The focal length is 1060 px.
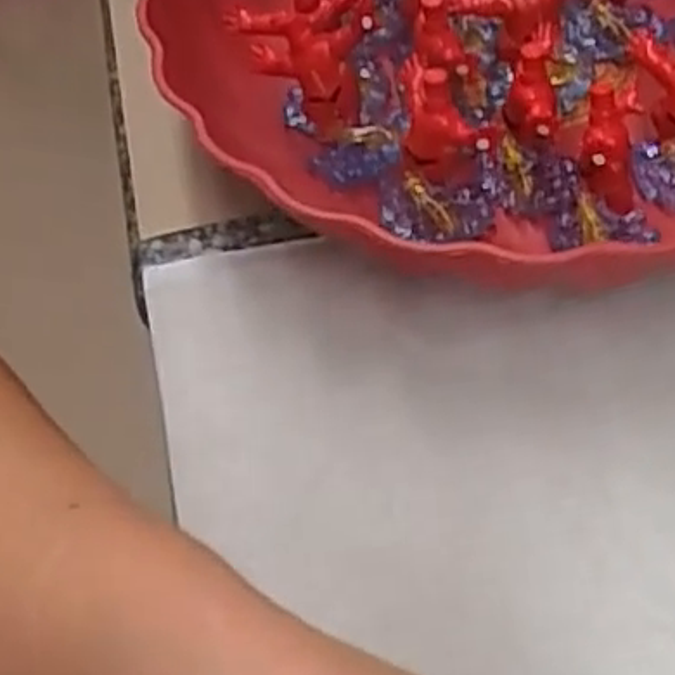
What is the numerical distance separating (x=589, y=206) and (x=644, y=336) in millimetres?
42

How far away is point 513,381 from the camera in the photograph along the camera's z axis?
0.296 m

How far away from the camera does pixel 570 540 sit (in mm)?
268

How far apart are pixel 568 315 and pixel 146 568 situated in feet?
0.485

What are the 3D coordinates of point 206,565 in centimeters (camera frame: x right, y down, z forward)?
(-2.5, 4.5, 21.5)

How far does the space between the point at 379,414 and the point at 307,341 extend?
0.111 ft

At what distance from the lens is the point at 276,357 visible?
31.1 cm

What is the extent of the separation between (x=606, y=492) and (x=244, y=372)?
107mm

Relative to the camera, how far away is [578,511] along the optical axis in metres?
0.272

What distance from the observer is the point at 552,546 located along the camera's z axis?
0.877ft

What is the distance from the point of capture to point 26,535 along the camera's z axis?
232mm

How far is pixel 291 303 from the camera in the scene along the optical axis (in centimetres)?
32.4

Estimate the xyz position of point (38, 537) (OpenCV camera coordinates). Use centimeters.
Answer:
(-6.0, 4.1, 23.1)

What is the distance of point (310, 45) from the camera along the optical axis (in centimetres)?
31.6

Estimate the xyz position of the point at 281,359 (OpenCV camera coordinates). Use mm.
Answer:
(-15, 6, 311)

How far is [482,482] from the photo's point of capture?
279 mm
